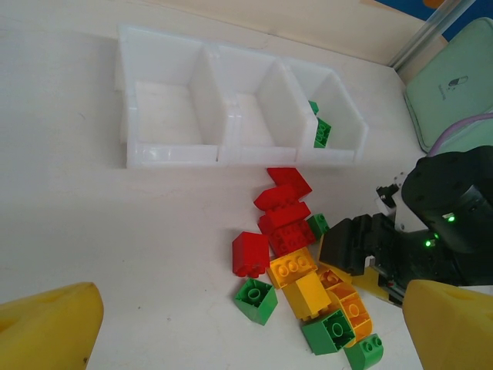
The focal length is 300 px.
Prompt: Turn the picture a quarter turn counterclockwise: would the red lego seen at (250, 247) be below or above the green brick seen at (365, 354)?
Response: below

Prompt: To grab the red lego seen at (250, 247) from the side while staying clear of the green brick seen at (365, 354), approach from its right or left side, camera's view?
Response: left

